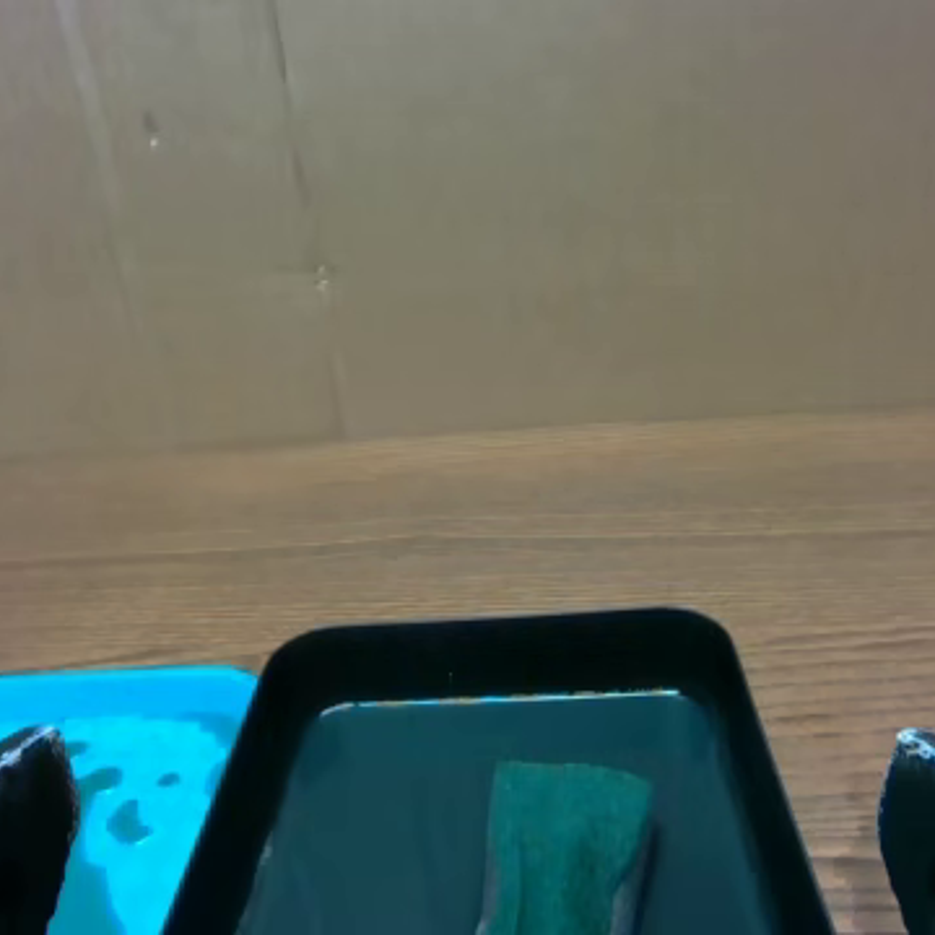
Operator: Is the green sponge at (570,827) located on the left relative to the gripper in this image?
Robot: no
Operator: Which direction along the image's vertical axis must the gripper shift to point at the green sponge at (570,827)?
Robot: down
